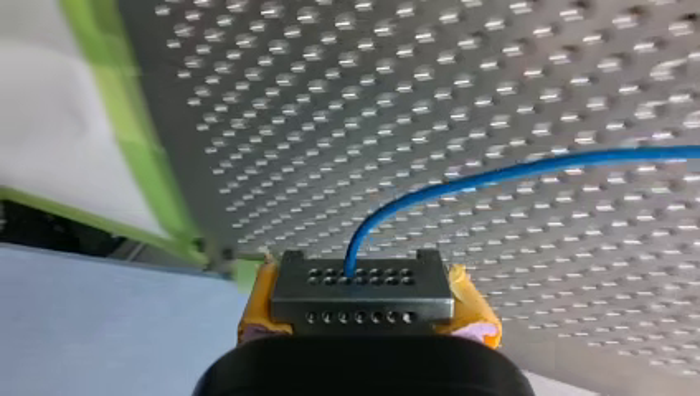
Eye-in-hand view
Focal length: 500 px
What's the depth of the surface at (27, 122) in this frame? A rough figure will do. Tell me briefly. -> It's roughly 42 centimeters from the lens.
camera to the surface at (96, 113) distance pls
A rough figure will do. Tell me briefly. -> The camera is 37 centimeters from the surface at (96, 113).
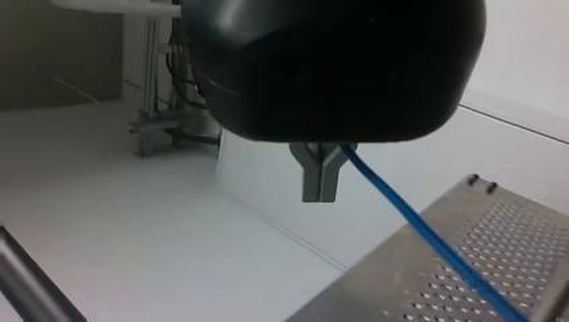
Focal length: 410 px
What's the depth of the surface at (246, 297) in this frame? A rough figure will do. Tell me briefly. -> It's roughly 124 centimeters from the lens.
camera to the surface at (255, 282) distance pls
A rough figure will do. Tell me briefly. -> The camera is 131 centimeters from the surface at (255, 282).
